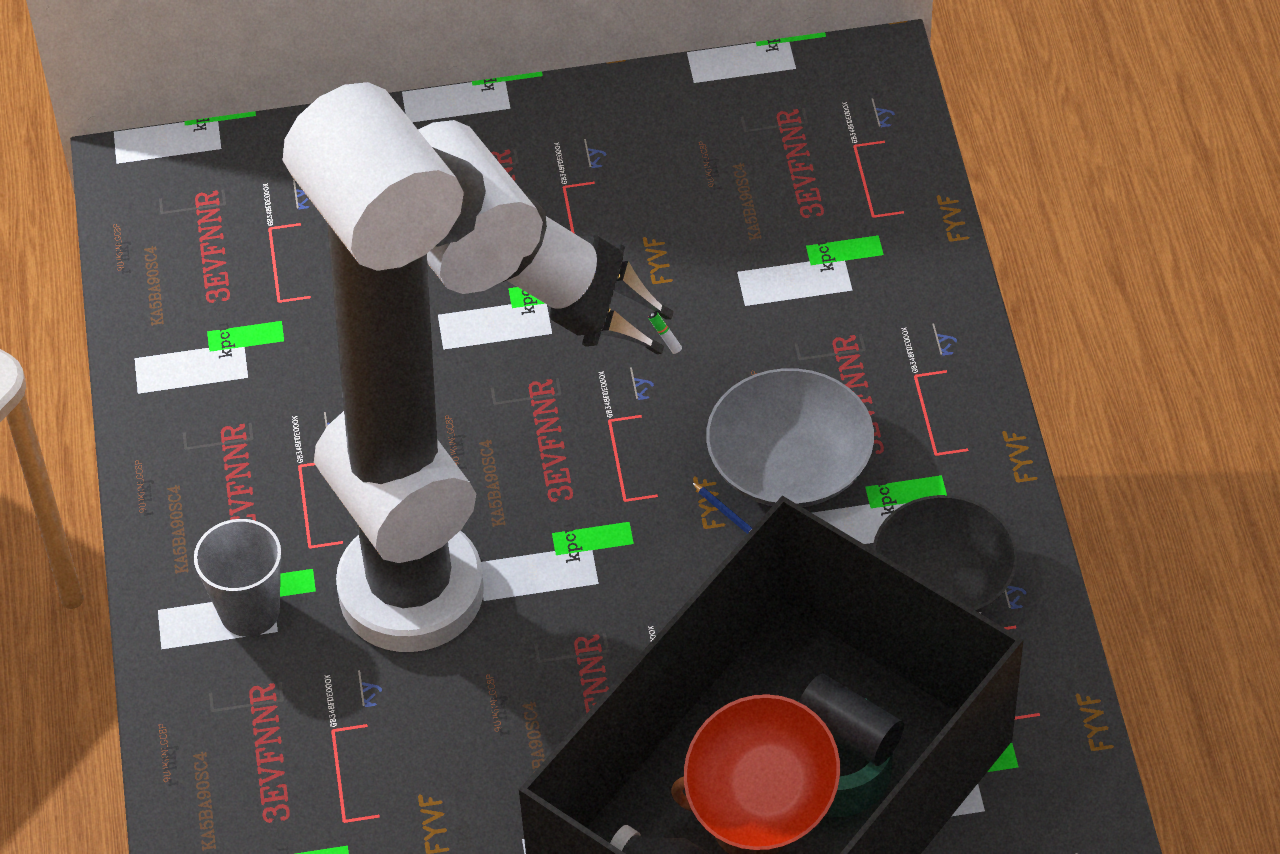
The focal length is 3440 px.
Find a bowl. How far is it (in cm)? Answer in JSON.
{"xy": [790, 436], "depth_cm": 333.9}
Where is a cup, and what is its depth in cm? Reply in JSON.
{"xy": [241, 574], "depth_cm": 323.8}
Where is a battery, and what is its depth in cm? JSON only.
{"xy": [665, 332], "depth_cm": 317.2}
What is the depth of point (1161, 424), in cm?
442.4
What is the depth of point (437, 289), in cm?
346.5
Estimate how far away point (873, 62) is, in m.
3.631
